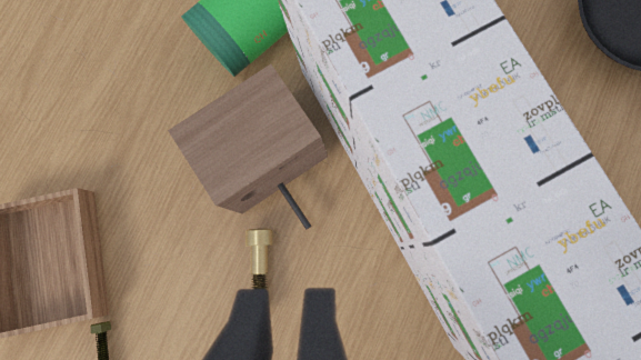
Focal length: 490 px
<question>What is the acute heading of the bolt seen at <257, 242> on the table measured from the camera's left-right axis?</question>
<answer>89 deg</answer>
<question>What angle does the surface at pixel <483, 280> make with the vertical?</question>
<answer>90 deg</answer>
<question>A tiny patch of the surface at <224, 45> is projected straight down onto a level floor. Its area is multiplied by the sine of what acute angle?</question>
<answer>49 deg</answer>
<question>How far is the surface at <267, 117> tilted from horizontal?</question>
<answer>0 deg</answer>
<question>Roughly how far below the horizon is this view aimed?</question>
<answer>80 deg</answer>
